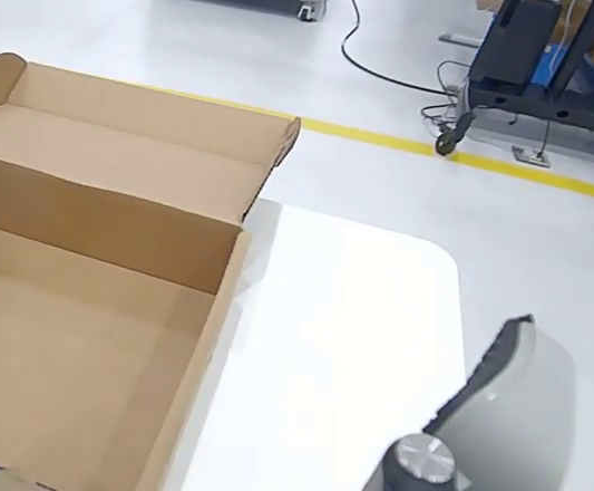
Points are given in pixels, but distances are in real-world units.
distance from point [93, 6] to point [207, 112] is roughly 248.0 cm
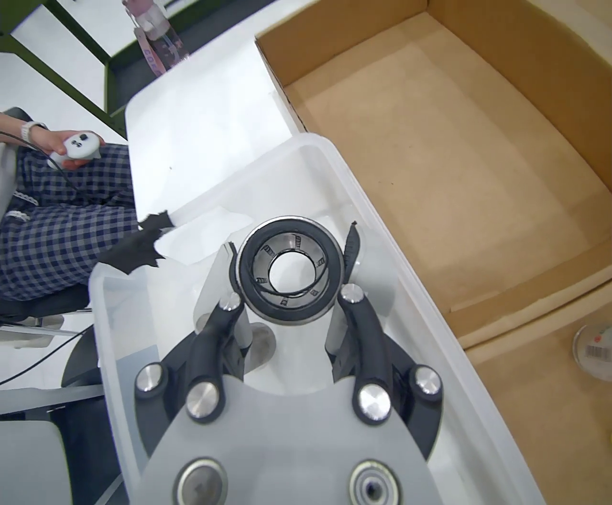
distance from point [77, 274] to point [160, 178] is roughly 34.1 cm
